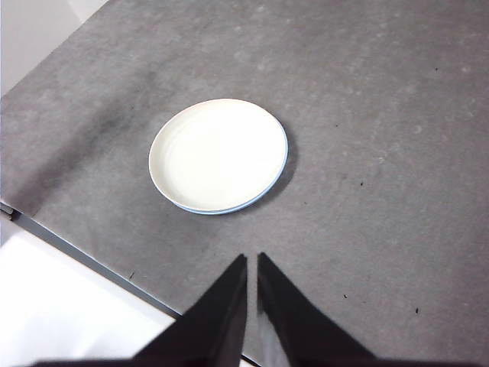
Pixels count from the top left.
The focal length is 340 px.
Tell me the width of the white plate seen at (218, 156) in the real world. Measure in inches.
about 7.6 inches
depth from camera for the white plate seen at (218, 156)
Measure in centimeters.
about 52.6 centimeters
